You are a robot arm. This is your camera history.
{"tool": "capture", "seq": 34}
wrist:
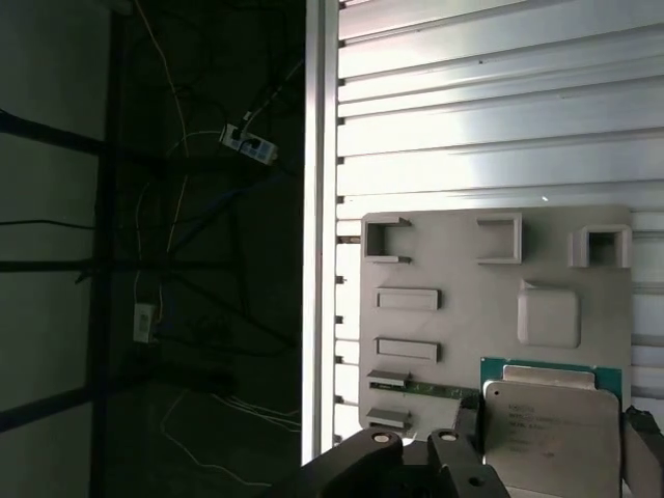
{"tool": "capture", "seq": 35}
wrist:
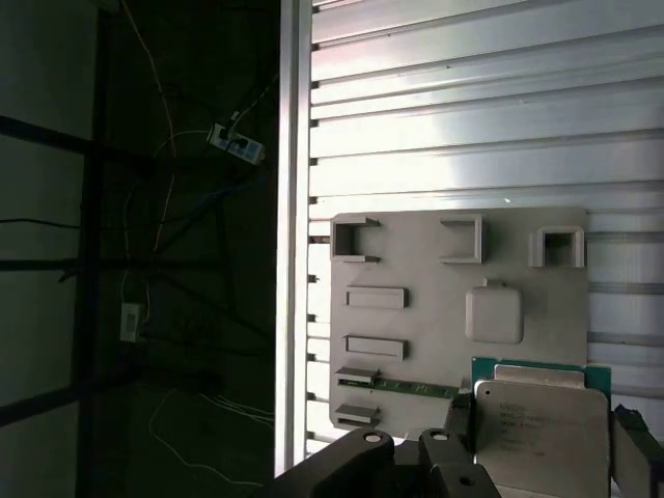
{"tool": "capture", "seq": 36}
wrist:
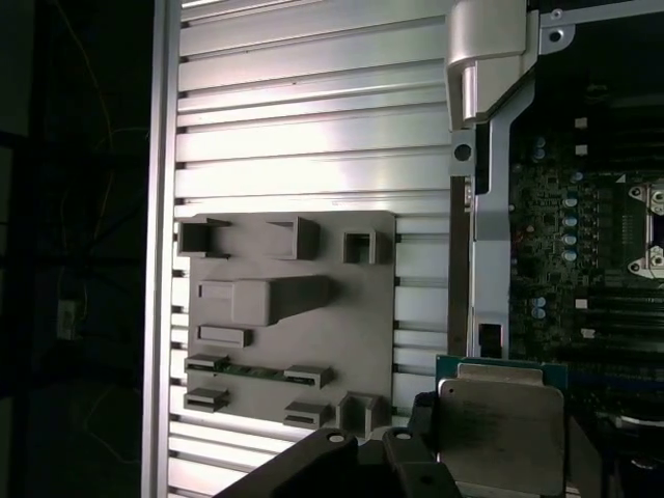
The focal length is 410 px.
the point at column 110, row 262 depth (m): 1.50
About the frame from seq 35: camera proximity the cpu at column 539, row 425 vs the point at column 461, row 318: cpu at column 539, row 425
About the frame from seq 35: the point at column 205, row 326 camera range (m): 1.40
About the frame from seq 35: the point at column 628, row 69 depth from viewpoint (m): 0.31
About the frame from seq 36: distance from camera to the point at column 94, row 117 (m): 1.53
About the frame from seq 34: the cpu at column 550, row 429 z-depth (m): 0.15
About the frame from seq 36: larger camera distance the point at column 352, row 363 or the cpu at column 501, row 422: point at column 352, row 363
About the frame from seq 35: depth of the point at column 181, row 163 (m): 1.44
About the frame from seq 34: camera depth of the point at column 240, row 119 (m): 1.36
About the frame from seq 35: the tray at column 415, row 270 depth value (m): 0.35
